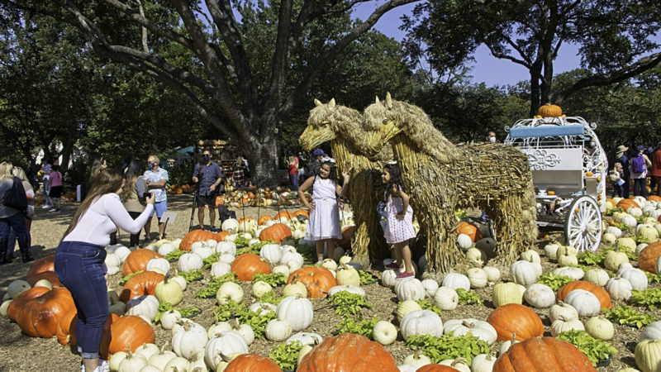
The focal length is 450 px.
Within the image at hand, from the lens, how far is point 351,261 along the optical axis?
671cm

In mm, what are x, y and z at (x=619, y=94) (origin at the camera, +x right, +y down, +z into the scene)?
(20613, -6517, 31844)

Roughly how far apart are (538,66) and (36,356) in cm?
2241

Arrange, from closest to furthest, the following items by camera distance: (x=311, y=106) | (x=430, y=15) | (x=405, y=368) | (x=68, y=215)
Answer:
(x=405, y=368)
(x=68, y=215)
(x=430, y=15)
(x=311, y=106)

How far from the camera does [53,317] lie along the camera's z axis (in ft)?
16.2

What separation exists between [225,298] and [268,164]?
11.7 m

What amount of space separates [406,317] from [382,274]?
1709 millimetres

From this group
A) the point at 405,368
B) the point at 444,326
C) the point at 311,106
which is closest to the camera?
the point at 405,368

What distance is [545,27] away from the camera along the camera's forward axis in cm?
2034

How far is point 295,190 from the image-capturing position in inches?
751

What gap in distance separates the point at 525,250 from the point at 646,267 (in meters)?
1.55

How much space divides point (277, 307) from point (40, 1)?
52.0 ft

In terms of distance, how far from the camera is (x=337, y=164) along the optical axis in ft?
21.5

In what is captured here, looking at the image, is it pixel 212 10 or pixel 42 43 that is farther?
pixel 42 43

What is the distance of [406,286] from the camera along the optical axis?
5.24 metres

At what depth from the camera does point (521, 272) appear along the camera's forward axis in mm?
5793

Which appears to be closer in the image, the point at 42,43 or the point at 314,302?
the point at 314,302

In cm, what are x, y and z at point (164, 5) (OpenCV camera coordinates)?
(-673, -733, 1812)

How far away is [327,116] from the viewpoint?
6.20 metres

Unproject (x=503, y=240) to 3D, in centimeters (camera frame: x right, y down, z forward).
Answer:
(251, 78, 647)

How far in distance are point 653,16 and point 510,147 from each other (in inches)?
706

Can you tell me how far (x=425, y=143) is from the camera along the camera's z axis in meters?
5.48

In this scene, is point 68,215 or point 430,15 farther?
point 430,15
